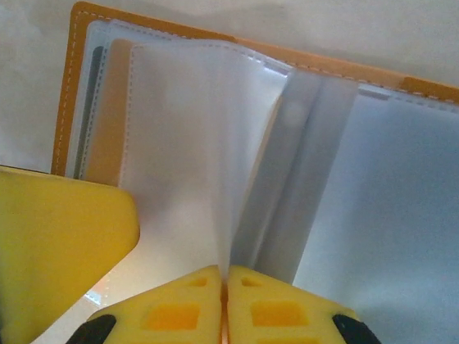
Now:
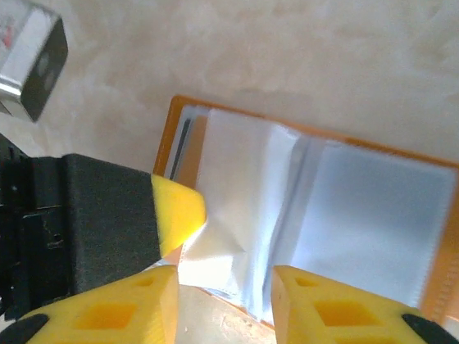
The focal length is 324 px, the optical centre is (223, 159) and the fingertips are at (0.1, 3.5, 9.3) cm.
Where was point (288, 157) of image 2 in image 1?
[273, 112]
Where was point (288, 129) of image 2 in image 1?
[270, 58]
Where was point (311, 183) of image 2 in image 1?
[324, 168]
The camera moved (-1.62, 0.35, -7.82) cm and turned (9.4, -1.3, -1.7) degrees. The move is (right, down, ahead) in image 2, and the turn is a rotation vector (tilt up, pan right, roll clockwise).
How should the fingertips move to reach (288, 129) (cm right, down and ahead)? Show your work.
Same point in image 1: (270, 58)
Lens distortion: small
With the camera's turn undone = (270, 58) rotated by (-9.4, 1.3, 1.7) degrees = (278, 115)
Disparity in y = 115 - 129 = -14 px
Pixels from centre = 115 - 159 = -44 px
Depth = (focal length * move down - pixels from centre * move ahead) / disparity = (324 * 0.35 - (-44) * (-7.82)) / (-14) = (113.4 - 344.08) / (-14) = -230.68 / (-14) = 16.5 cm
Right of the camera = (x - centre x) * depth / focal length = (288 - 223) * 16.5 / 324 = 3.3 cm
Down from the camera = (y - centre y) * depth / focal length = (129 - 159) * 16.5 / 324 = -1.5 cm
Offset = (right, down, depth) - fingertips = (3.3, -1.5, 16.5) - (0.1, 3.5, 9.3) = (3.2, -5.0, 7.2) cm
Would closing now pinch that exact spot? no
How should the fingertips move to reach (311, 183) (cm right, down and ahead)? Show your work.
Same point in image 1: (324, 168)
Lens distortion: small
With the camera's turn undone = (324, 168) rotated by (-9.4, 1.3, 1.7) degrees = (333, 225)
Disparity in y = 225 - 183 = 42 px
Pixels from centre = 225 - 159 = 66 px
Depth = (focal length * move down - pixels from centre * move ahead) / disparity = (324 * 0.35 - 66 * (-7.82)) / 42 = (113.4 - (-516.12)) / 42 = 629.52 / 42 = 15.0 cm
Right of the camera = (x - centre x) * depth / focal length = (311 - 223) * 15.0 / 324 = 4.1 cm
Down from the camera = (y - centre y) * depth / focal length = (183 - 159) * 15.0 / 324 = 1.1 cm
Offset = (right, down, depth) - fingertips = (4.1, 1.1, 15.0) - (0.1, 3.5, 9.3) = (4.0, -2.4, 5.7) cm
Would closing now pinch that exact spot? no
